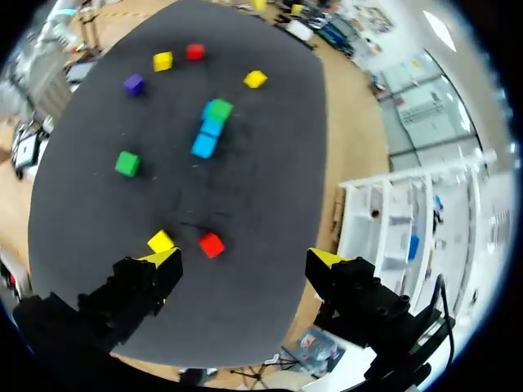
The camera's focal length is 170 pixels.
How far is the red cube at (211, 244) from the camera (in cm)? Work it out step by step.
Actual size ≈ 3.8 cm
Endpoints: (205, 235), (218, 254)
Size in the image = √((218 − 205)² + (254 − 235)²) = 23 px
Depth = focal length × actual size ÷ size in the image = 170 × 3.8 ÷ 23 = 28.1 cm
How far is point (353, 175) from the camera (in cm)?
179.2
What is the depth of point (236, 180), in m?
0.332
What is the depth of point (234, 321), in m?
0.294
